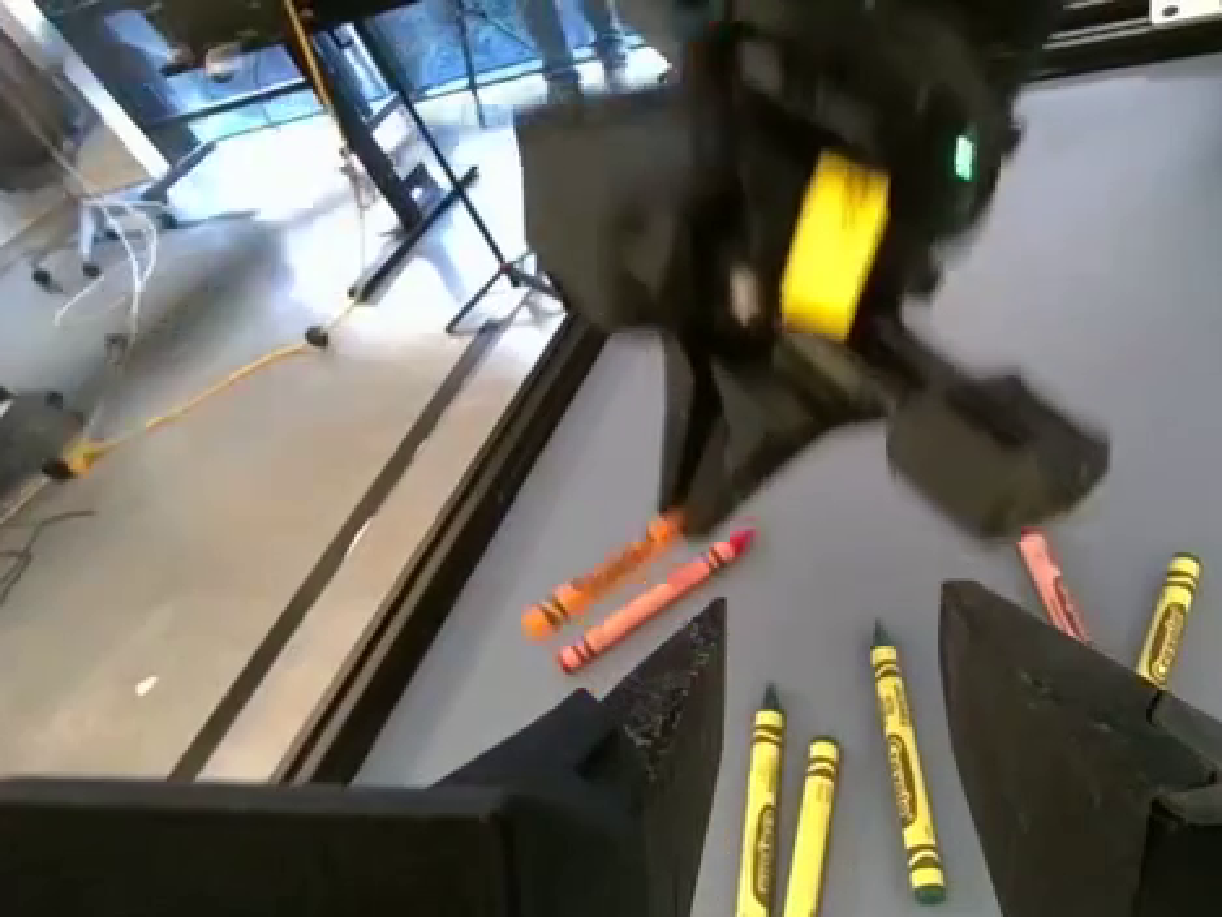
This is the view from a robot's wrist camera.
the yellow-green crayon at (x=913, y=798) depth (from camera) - 0.245 metres.
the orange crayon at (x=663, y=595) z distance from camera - 0.333 metres.
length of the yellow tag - 0.035 metres.
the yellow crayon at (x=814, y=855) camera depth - 0.244 metres.
